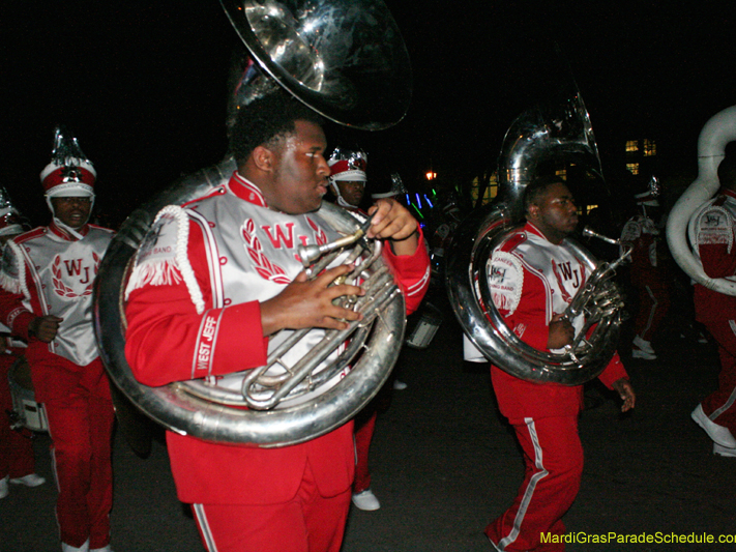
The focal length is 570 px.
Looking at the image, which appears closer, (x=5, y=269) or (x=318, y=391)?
(x=318, y=391)

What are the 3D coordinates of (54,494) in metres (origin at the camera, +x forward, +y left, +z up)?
(4.31, 2.35, -1.64)

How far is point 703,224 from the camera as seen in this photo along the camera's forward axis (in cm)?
434

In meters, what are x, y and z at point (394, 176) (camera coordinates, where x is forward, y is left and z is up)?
(8.83, -0.42, 1.55)

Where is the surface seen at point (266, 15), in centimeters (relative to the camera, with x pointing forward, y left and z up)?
(194, 34, 89)

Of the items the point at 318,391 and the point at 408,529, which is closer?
the point at 318,391

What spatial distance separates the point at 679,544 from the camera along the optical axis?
3194mm

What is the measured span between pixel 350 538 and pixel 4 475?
276cm

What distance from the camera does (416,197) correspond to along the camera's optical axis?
56.5 feet

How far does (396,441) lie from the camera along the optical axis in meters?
5.05

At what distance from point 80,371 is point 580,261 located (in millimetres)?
2955

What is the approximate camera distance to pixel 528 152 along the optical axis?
3391mm

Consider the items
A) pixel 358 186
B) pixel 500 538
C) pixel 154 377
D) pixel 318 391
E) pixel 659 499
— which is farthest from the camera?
pixel 358 186

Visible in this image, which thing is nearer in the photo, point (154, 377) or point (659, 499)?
point (154, 377)

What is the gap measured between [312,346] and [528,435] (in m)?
1.61

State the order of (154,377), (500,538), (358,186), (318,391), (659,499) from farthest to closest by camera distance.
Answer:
(358,186)
(659,499)
(500,538)
(318,391)
(154,377)

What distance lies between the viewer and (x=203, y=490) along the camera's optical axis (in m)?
1.68

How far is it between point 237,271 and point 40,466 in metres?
4.37

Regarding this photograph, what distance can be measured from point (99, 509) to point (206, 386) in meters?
2.20

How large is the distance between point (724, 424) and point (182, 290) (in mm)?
4449

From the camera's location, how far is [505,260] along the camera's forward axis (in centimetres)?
294

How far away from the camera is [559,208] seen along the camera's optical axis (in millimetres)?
3156

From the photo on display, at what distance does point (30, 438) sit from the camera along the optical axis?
14.5 ft
